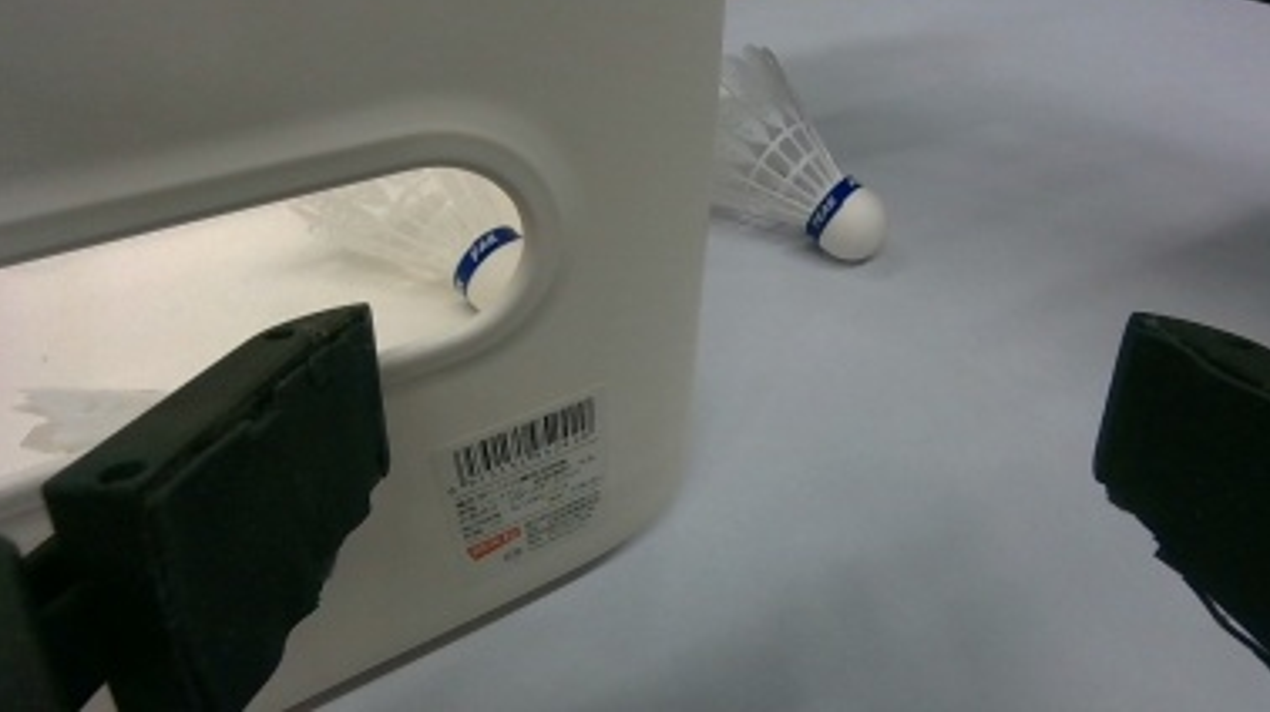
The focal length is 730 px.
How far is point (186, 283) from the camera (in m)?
0.248
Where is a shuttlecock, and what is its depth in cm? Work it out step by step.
Pixel: (801, 172)
Edges: (723, 213), (820, 142)
Apparent span = sqrt((820 - 723)**2 + (213 - 142)**2) = 120 px
True span ~ 4.5 cm
Depth = focal length * true span / apparent span = 730 * 4.5 / 120 = 27.4 cm
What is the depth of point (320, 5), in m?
0.076
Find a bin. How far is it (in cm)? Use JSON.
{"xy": [297, 41], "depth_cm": 7.6}
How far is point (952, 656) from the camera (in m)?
0.156
